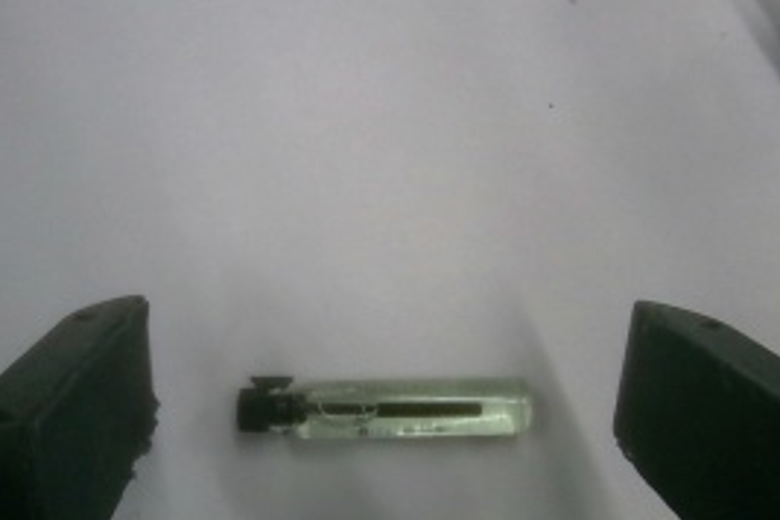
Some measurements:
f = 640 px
Longest side of the small vial — how long?
A) 1.0 in
B) 4.4 in
C) 2.1 in
D) 0.5 in
C
Please report the distance between the lens and the small vial.
A) 2.9 in
B) 7.0 in
C) 4.5 in
D) 1.9 in
C
